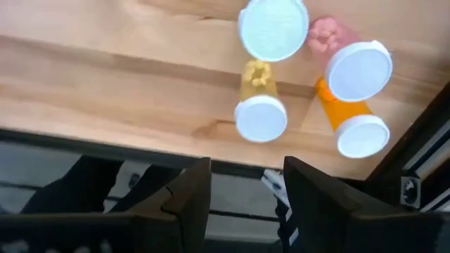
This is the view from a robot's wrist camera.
> Please state the horizontal and vertical adjustment that aligns the gripper's axis with the orange bottle at (349,119). Round it. Write numbers in words.
Five centimetres right; two centimetres up.
> would 3 centimetres of forward travel leave the gripper short of the orange bottle at (349,119)
Answer yes or no.
No.
